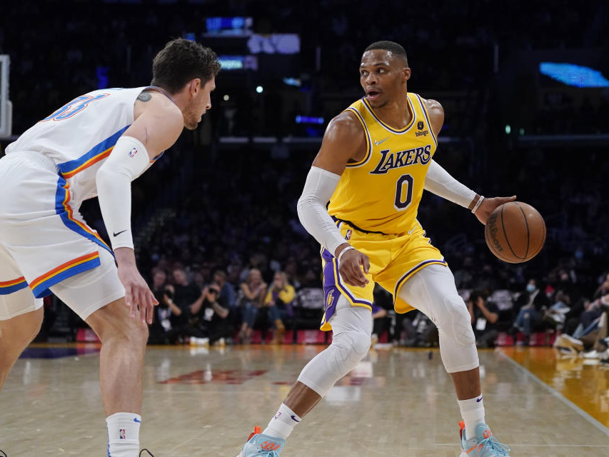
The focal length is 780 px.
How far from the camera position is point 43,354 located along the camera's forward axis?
10927 mm

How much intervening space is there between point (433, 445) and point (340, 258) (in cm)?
141

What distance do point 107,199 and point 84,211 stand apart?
18193mm

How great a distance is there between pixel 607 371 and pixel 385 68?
617 cm

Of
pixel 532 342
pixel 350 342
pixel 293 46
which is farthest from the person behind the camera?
pixel 293 46

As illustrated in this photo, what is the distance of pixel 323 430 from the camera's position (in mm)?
4760

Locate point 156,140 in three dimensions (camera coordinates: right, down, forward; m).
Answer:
(-0.56, -0.33, 2.94)

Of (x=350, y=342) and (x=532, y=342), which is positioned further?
(x=532, y=342)

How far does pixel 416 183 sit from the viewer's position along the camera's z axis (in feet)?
13.2

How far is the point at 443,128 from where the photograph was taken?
71.2 ft

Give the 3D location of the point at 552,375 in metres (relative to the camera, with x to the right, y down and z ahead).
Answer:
(2.68, 1.59, 8.36)

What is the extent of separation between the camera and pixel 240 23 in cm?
2236

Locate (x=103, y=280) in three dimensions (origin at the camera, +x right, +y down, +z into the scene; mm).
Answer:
(-744, 191, 2883)

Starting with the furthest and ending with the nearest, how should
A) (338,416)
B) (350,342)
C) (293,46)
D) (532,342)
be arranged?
(293,46)
(532,342)
(338,416)
(350,342)

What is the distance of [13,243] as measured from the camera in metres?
2.92

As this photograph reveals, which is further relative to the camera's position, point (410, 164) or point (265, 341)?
point (265, 341)

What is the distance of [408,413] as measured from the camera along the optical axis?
17.9ft

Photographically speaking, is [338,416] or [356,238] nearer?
[356,238]

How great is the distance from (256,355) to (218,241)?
27.0 ft

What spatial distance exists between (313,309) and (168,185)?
9777 millimetres

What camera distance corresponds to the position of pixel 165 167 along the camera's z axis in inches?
885

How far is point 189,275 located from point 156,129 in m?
11.8

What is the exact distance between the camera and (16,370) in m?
8.41
